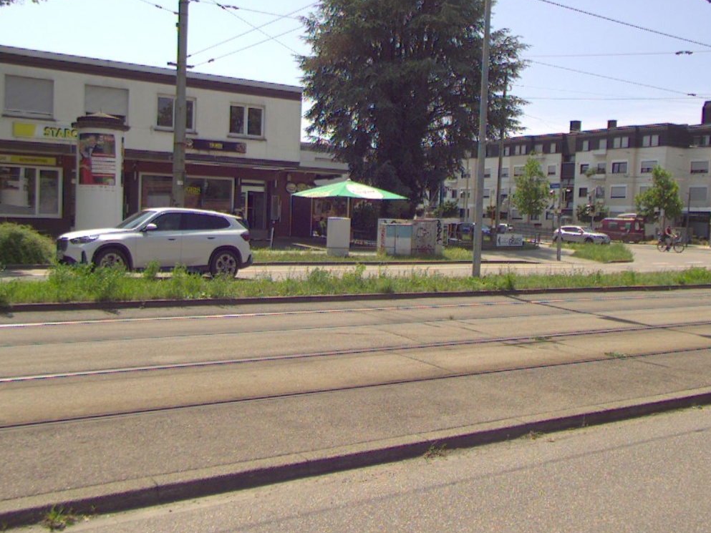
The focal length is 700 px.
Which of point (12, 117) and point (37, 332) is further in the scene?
point (12, 117)

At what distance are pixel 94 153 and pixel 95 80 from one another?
7952 millimetres

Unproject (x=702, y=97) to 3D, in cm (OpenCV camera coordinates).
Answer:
(3906, -1841, 8237)

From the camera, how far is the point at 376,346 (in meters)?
8.16

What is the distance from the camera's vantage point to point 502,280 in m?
15.4

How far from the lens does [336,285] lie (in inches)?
516

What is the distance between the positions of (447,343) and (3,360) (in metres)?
5.00

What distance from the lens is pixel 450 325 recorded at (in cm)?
1008

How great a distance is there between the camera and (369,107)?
46080 mm

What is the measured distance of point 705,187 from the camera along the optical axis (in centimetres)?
7889

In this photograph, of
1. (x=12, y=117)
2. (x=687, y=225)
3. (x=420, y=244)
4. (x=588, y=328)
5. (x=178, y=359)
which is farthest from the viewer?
(x=687, y=225)

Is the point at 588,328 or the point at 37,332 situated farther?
the point at 588,328

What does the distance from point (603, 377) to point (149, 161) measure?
26.1 metres

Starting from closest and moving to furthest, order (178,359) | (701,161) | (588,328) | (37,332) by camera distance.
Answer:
(178,359)
(37,332)
(588,328)
(701,161)

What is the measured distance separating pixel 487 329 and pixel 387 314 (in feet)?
5.57

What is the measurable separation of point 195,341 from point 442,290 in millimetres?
7120

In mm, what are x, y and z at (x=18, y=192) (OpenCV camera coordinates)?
(-15984, -3352, 32267)

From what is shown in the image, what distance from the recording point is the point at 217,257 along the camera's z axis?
52.9 feet

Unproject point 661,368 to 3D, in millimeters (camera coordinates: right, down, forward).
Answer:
(3229, 1033, 7805)

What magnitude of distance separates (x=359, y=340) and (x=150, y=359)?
8.70ft

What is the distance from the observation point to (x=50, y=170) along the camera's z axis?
3043cm

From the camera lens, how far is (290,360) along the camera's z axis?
725cm

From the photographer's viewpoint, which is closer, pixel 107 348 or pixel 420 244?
pixel 107 348
